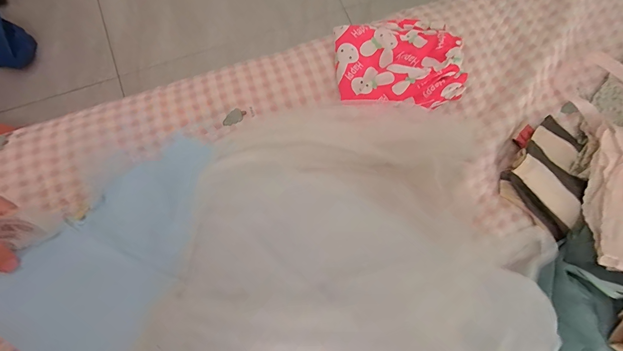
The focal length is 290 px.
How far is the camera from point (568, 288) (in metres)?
0.410

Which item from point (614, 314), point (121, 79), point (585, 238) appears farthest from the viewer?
point (121, 79)

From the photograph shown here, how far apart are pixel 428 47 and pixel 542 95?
0.225 m

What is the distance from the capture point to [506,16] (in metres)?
0.547

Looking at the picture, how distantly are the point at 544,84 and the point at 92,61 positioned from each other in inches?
51.05

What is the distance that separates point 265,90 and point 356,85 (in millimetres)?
156

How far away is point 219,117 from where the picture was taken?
1.617ft

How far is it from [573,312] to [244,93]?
576mm

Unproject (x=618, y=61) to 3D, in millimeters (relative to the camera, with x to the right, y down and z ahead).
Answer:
(551, -205, 530)

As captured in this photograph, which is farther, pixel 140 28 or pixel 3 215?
pixel 140 28

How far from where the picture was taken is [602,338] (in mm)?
381

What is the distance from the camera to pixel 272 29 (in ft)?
3.436

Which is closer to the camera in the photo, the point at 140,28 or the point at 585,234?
the point at 585,234

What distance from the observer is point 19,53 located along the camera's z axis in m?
0.988

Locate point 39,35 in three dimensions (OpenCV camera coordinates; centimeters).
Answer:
(-96.7, -49.5, 104.7)

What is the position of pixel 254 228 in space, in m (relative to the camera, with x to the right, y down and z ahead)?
(-0.062, 0.058, 0.321)

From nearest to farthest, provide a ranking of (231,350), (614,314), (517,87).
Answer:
(231,350) → (614,314) → (517,87)

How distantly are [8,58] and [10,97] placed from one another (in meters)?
0.132

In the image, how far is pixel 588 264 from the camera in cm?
42.3

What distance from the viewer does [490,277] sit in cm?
29.8

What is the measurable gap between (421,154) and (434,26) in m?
0.245

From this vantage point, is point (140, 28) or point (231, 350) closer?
point (231, 350)

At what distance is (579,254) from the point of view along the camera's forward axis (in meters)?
0.433
